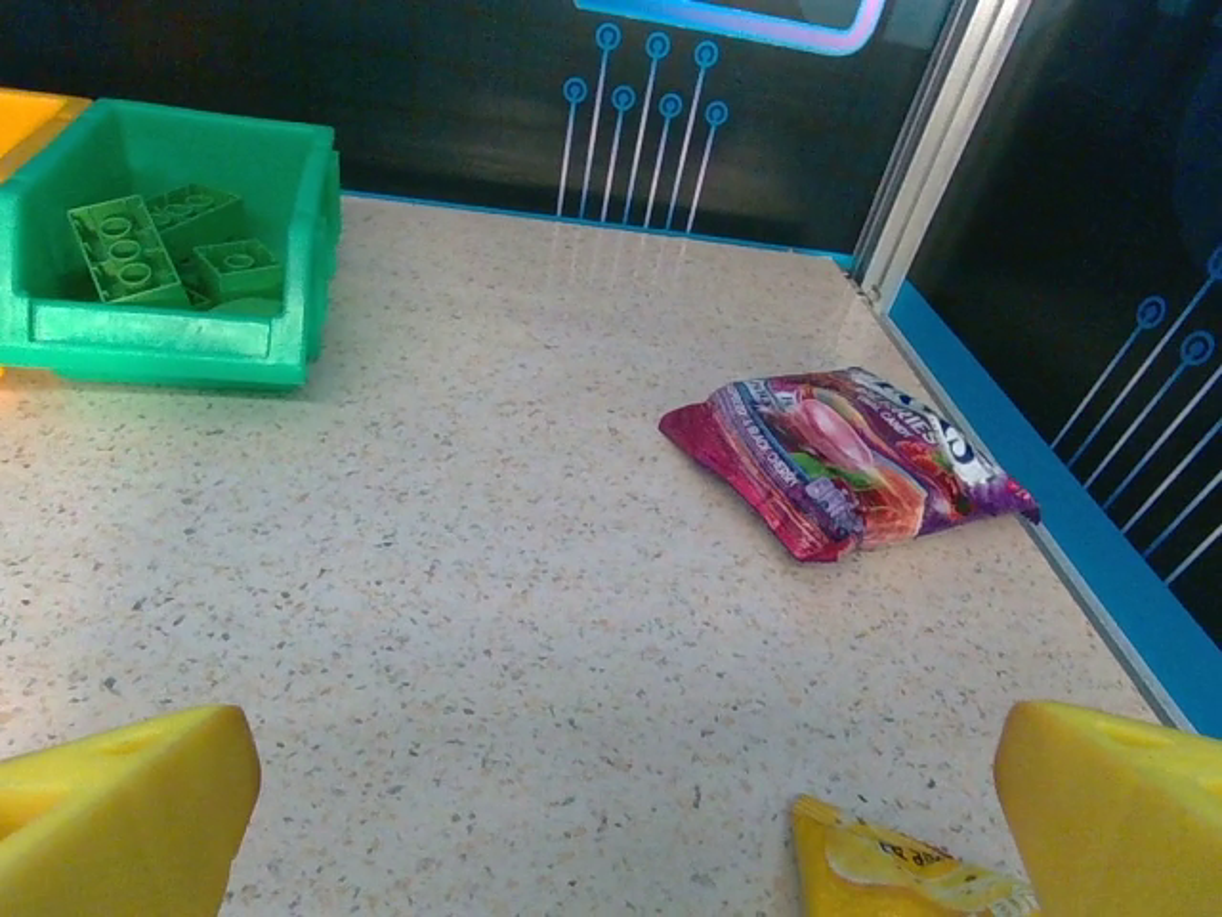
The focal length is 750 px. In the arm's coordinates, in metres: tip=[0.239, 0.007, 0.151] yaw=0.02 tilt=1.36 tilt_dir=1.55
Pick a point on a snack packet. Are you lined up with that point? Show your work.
Snack packet: at (837, 457)
Going straight down, the gripper lands: below the picture
Error right in the picture ≈ 0.121 m
Error up in the picture ≈ 0.223 m
Picture right, in the arm's axes = (cos(yaw), sin(yaw)) = (cos(0.02), sin(0.02)) = (1.000, 0.020)
Picture up, in the arm's axes = (-sin(yaw), cos(yaw)) = (-0.020, 1.000)
Move = error right · picture right + error up · picture up = 0.121 · (1.000, 0.020) + 0.223 · (-0.020, 1.000) = (0.117, 0.225) m
Goal = tip + move = (0.239, 0.007) + (0.117, 0.225) = (0.356, 0.232) m
Distance to move = √(0.117² + 0.225²) = 0.254 m
Lined up (within 0.02 m)? 0.254 ≥ 0.02, so no
